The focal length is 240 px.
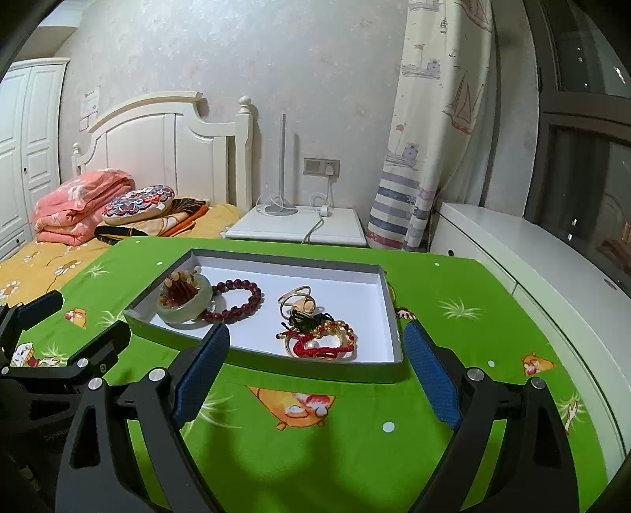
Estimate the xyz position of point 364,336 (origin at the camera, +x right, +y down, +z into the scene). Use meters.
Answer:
(0.051, 0.082, 0.251)

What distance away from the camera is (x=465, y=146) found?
1.812 ft

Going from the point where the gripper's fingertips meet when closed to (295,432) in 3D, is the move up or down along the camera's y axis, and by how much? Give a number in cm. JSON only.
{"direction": "down", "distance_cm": 9.6}

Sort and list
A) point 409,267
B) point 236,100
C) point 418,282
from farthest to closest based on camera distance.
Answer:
point 236,100 > point 409,267 > point 418,282

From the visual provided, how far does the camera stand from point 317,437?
15.1 cm

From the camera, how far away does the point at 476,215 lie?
0.545 meters

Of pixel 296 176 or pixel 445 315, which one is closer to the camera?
pixel 445 315

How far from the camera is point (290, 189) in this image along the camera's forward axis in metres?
1.183

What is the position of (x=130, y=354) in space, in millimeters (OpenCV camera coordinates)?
(-201, 101, 190)

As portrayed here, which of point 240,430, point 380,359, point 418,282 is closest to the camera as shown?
point 240,430

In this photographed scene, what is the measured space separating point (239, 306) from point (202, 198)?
3.647 ft

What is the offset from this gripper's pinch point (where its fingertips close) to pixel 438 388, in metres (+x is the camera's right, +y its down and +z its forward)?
(0.040, 0.007, -0.062)

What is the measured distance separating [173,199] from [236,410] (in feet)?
3.945

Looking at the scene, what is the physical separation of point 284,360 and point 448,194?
688mm

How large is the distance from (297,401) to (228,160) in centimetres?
119.2

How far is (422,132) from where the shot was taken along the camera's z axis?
72.4 cm

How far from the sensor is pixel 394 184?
2.748ft

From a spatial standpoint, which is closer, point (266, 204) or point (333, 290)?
point (333, 290)

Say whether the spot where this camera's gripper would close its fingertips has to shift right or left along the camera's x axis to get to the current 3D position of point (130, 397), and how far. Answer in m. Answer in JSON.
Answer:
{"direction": "left", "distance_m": 0.060}

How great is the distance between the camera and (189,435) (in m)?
0.135

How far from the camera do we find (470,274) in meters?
0.384

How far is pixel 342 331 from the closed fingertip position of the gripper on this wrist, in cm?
12.6

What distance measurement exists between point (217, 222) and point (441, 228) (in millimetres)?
868

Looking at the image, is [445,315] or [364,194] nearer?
[445,315]

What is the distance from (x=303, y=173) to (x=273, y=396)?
110.7 centimetres

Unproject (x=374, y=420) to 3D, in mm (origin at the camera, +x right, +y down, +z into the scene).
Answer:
(47, 130, 164)

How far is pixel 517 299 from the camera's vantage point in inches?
12.31
